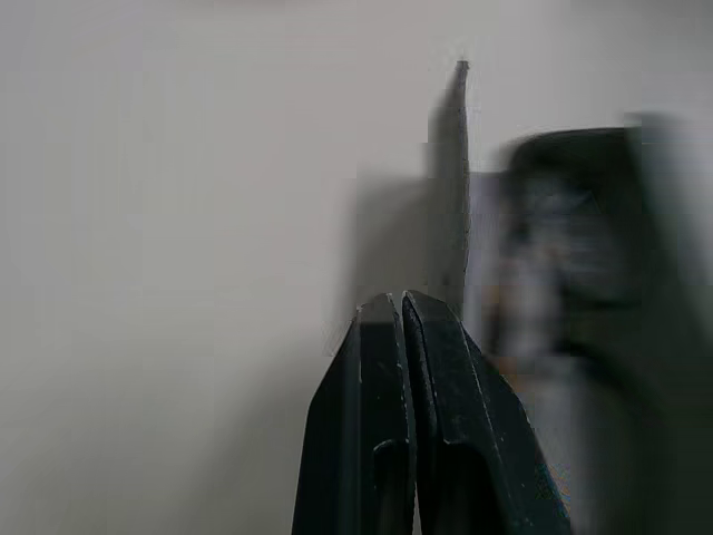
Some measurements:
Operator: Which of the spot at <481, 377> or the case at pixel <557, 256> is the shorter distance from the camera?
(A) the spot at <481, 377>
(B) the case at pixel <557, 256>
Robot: A
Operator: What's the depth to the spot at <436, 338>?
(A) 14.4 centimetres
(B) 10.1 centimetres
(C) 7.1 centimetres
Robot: C
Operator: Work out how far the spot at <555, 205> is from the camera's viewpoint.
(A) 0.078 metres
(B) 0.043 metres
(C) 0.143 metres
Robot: C
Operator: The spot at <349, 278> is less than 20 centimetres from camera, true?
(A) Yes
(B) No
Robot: A
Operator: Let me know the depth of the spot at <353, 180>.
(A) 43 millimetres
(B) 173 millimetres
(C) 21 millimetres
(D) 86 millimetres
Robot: B
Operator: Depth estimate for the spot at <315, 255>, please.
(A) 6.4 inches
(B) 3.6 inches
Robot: A
